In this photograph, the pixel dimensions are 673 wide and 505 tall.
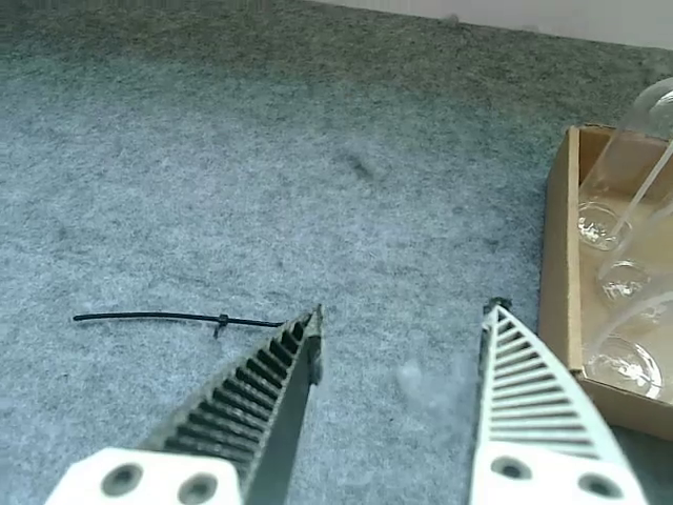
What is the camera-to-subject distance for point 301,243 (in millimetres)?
269

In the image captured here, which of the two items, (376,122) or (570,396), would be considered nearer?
(570,396)

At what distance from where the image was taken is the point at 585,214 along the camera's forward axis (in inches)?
11.02

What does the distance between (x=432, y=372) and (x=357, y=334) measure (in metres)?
0.041

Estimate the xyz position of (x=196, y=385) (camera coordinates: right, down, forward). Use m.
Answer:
(-0.066, 0.062, 0.223)

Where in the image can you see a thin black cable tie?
[158,316]

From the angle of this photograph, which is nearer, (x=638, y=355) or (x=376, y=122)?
(x=638, y=355)

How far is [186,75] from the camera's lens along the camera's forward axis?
1.160 ft

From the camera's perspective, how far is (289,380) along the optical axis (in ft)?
0.346

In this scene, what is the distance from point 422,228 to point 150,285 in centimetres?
15.3

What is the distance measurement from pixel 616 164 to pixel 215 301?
215mm

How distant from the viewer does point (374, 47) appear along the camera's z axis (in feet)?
1.232

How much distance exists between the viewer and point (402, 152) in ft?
1.020

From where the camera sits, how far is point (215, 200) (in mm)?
286

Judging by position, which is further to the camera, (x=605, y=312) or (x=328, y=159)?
(x=328, y=159)

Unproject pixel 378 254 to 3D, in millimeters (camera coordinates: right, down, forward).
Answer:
(23, 1, 265)

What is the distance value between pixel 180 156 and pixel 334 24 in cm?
18.1

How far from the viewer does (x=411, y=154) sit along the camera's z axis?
0.310m
